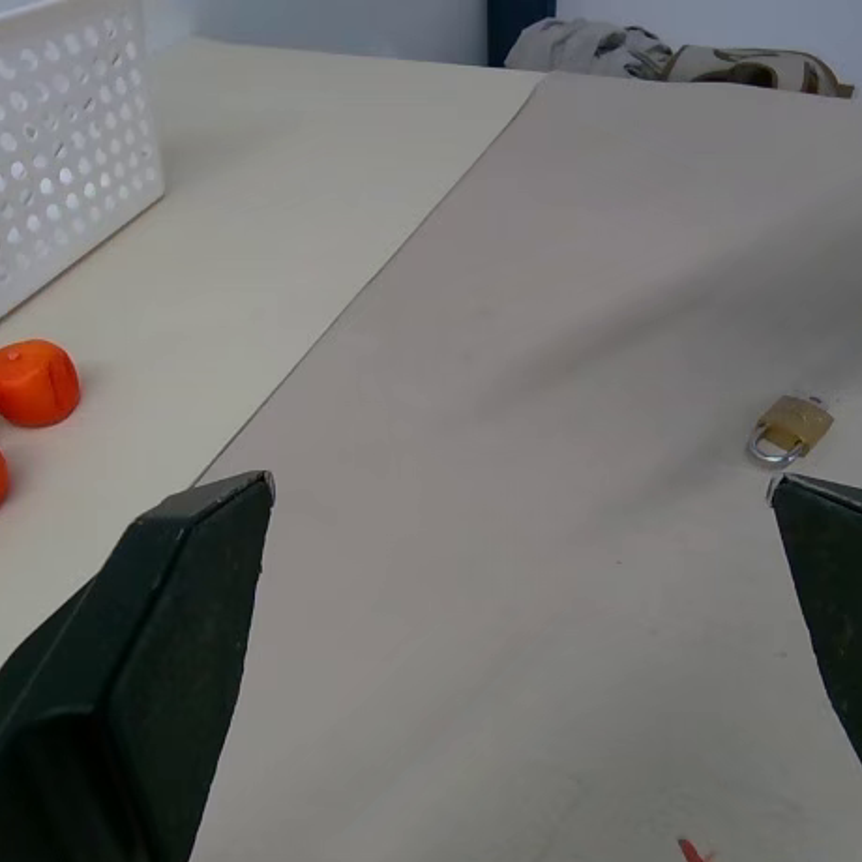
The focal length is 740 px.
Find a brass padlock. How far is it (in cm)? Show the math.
Location: (797, 422)
Endpoints: (768, 410), (809, 451)
Size in the image = √((809 - 768)² + (451 - 410)²) = 58 px
True size ≈ 2.4 cm
Depth = focal length × true size / size in the image = 740 × 2.4 / 58 = 30.6 cm
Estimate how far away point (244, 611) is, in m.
0.090
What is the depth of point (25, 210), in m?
0.380
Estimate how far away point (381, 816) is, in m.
0.196
